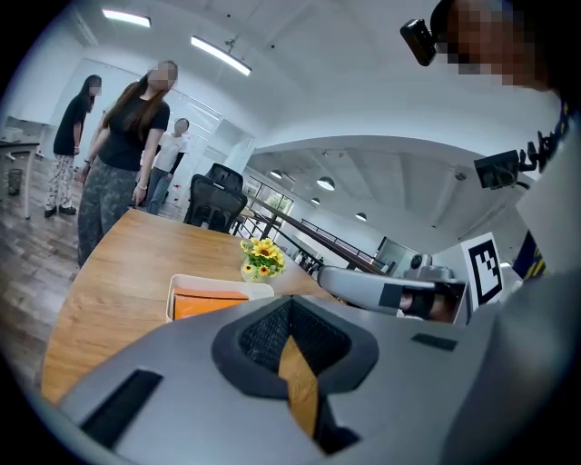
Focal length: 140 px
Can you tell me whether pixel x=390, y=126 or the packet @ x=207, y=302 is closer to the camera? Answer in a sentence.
In this photo, of pixel x=390, y=126 and the packet @ x=207, y=302, the one closer to the camera is the packet @ x=207, y=302.
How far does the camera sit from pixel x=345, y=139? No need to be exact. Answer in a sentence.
The depth of pixel x=345, y=139 is 142 centimetres.
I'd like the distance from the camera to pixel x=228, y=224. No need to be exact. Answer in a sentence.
In this image, the depth of pixel x=228, y=224 is roughly 120 centimetres.
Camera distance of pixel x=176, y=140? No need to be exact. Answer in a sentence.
Seen from the camera, pixel x=176, y=140 lies at a depth of 131 centimetres.
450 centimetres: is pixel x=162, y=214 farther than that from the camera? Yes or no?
No
